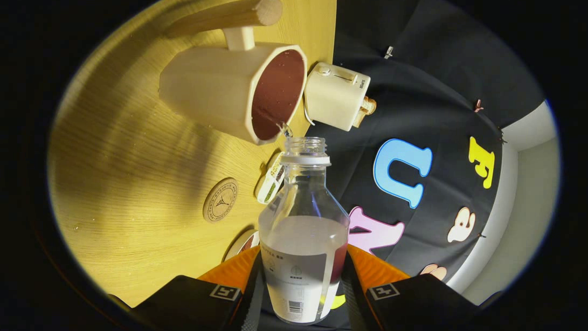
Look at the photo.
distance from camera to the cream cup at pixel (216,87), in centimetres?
It's 8.0 centimetres away.

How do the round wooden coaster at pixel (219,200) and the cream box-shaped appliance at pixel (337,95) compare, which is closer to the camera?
Should be the round wooden coaster.

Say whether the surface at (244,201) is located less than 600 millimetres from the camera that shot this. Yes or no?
yes

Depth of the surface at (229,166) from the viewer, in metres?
Looks like 0.265 metres.

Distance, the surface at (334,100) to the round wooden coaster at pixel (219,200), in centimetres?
~36.7 centimetres

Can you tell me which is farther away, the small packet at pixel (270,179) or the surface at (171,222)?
The small packet at pixel (270,179).

